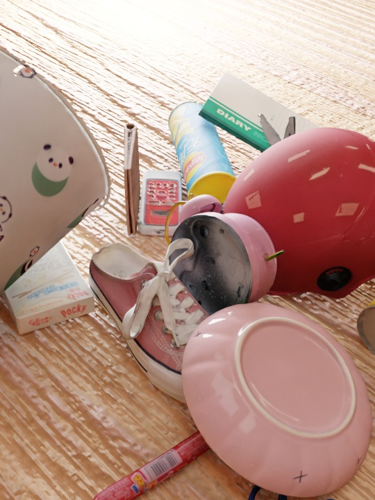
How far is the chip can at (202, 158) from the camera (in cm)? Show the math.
Opposite edges: (194, 101), (220, 202)
Actual size across the line of sight ≈ 14.7 cm
Size in pixels = √((220 - 194)² + (202 - 101)²) = 104 px
Focal length ≈ 640 px
Distance = focal length × actual size / size in pixels = 640 × 14.7 / 104 = 90.5 cm
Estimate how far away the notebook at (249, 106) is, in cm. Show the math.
Opposite edges: (223, 73), (314, 127)
Actual size across the line of sight ≈ 16.1 cm
Size in pixels = √((314 - 223)² + (127 - 73)²) = 106 px
Distance = focal length × actual size / size in pixels = 640 × 16.1 / 106 = 97.2 cm
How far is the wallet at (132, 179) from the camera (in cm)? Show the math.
Opposite edges: (130, 123), (134, 234)
Actual size across the line of sight ≈ 14.3 cm
Size in pixels = √((134 - 130)² + (234 - 123)²) = 111 px
Distance = focal length × actual size / size in pixels = 640 × 14.3 / 111 = 82.5 cm
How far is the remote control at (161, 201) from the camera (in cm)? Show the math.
Opposite edges: (164, 170), (157, 235)
Actual size across the line of sight ≈ 8.8 cm
Size in pixels = √((164 - 157)² + (235 - 170)²) = 65 px
Distance = focal length × actual size / size in pixels = 640 × 8.8 / 65 = 86.6 cm
